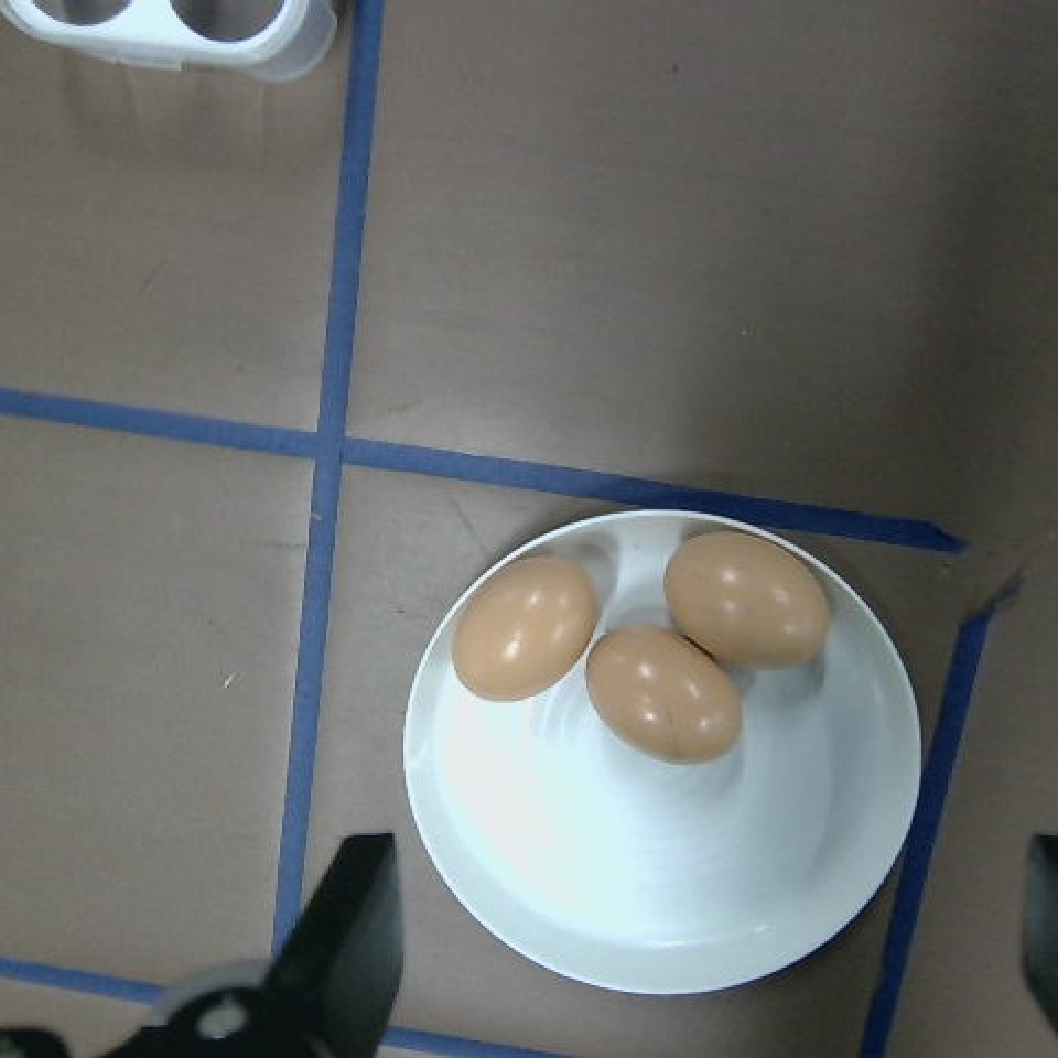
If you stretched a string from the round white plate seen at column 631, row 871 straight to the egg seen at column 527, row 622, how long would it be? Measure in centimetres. 11.6
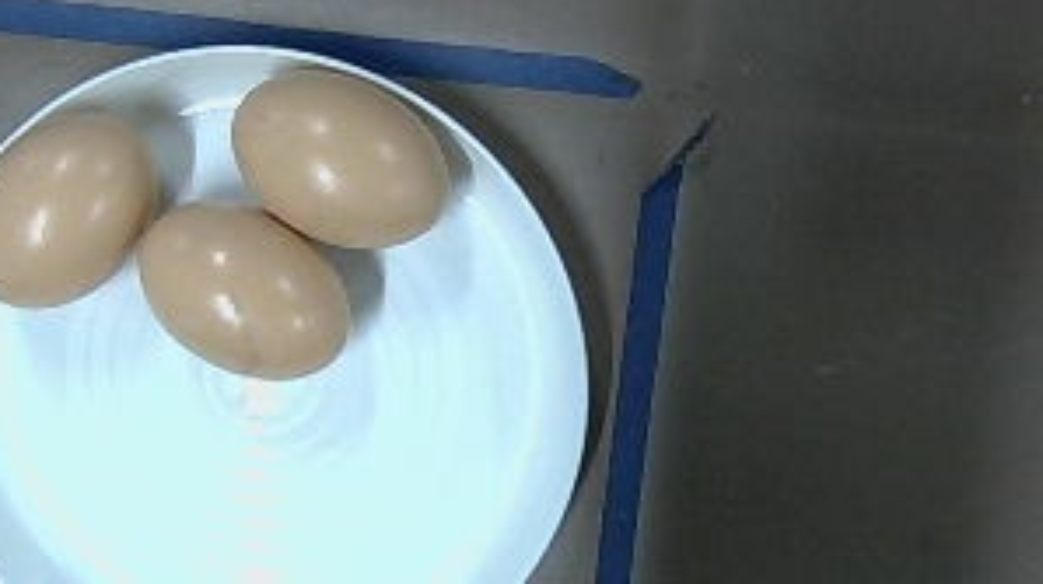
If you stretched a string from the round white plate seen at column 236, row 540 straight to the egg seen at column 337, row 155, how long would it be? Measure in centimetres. 12.3
